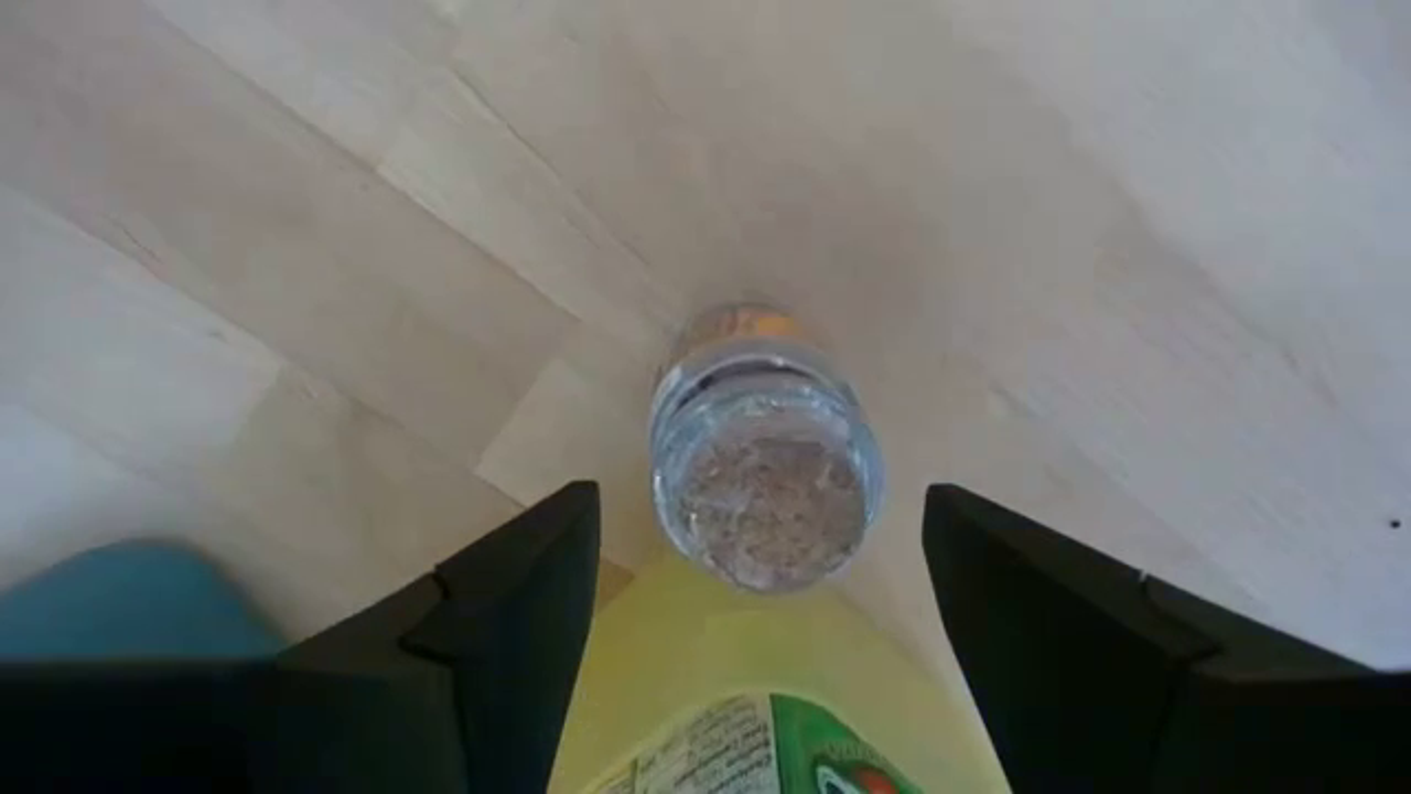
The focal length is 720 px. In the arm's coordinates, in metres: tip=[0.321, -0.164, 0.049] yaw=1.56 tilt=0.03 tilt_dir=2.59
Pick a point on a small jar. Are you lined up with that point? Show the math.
Small jar: at (766, 468)
Spot straight below the gripper: (769, 509)
Gap right in the picture ≈ 0.000 m
Gap up in the picture ≈ 0.006 m
Picture right, in the arm's axes = (cos(yaw), sin(yaw)) = (cos(1.56), sin(1.56)) = (0.011, 1.000)
Picture up, in the arm's axes = (-sin(yaw), cos(yaw)) = (-1.000, 0.011)
Move = gap right · picture right + gap up · picture up = 0.000 · (0.011, 1.000) + 0.006 · (-1.000, 0.011) = (-0.006, 0.000) m
Target = tip + move = (0.321, -0.164) + (-0.006, 0.000) = (0.315, -0.164) m
Length of the move = √((-0.006)² + 0.000²) = 0.006 m
Lined up (within 0.02 m)? 0.006 < 0.02, so yes
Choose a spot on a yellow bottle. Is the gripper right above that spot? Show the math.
Yellow bottle: at (706, 684)
Spot straight below the gripper: (769, 509)
Gap right in the picture ≈ -0.010 m
Gap up in the picture ≈ -0.034 m
Picture right, in the arm's axes = (cos(yaw), sin(yaw)) = (cos(1.56), sin(1.56)) = (0.011, 1.000)
Picture up, in the arm's axes = (-sin(yaw), cos(yaw)) = (-1.000, 0.011)
Move = gap right · picture right + gap up · picture up = -0.010 · (0.011, 1.000) + (-0.034) · (-1.000, 0.011) = (0.034, -0.010) m
Target = tip + move = (0.321, -0.164) + (0.034, -0.010) = (0.355, -0.174) m
Length of the move = √(0.034² + (-0.010)²) = 0.035 m
Lined up (within 0.02 m)? 0.035 ≥ 0.02, so no
